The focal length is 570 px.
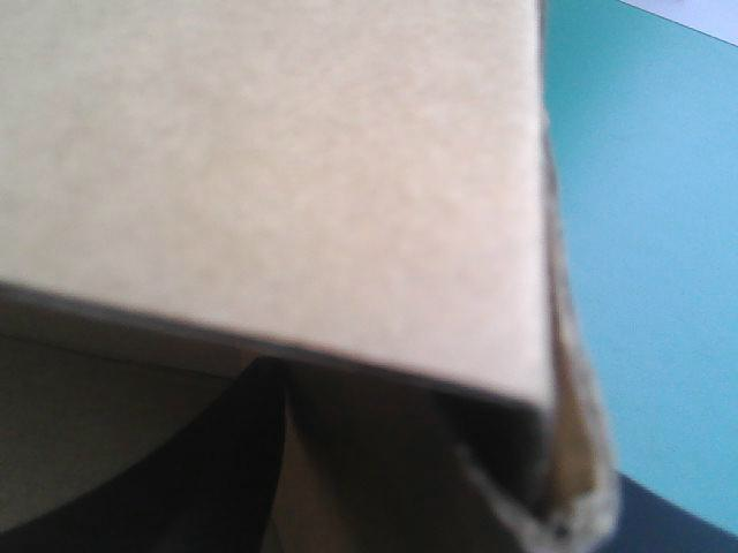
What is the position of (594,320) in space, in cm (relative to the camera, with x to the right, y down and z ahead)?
(10.9, 3.4, 27.5)

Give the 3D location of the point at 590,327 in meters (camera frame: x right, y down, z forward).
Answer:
(0.106, 0.037, 0.272)

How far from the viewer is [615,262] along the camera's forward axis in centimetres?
29.7

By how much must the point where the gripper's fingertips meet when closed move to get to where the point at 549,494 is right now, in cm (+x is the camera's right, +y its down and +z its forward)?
(2.2, -0.1, -4.9)

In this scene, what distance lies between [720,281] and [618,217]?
0.192 ft

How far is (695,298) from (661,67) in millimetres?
201

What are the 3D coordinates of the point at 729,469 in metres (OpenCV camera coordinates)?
(0.149, 0.090, 0.236)

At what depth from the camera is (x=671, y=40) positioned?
430mm

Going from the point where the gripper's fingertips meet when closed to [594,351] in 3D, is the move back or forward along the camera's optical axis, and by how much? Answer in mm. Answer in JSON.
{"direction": "forward", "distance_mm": 142}

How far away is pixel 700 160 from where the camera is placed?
1.148ft

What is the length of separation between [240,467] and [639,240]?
27.8cm

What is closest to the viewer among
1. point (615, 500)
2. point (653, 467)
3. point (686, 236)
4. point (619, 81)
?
point (615, 500)

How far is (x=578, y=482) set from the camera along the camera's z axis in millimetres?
76

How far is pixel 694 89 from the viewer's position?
15.53 inches

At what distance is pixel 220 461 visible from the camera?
80mm

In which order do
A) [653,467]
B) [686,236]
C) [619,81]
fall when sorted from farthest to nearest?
[619,81] → [686,236] → [653,467]

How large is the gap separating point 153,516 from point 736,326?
294mm

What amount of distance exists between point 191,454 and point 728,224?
330 millimetres

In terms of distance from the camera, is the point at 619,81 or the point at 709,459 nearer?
the point at 709,459

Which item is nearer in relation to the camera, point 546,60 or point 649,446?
point 649,446

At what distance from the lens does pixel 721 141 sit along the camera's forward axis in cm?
36.3

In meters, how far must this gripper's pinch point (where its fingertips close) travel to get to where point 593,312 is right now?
0.189

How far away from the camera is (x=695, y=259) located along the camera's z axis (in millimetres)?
302

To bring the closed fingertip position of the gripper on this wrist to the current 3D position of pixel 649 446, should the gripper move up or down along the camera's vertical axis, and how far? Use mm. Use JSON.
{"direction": "down", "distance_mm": 50}

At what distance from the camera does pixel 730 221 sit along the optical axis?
32.0cm

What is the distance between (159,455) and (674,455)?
0.748 feet

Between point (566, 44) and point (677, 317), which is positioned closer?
point (677, 317)
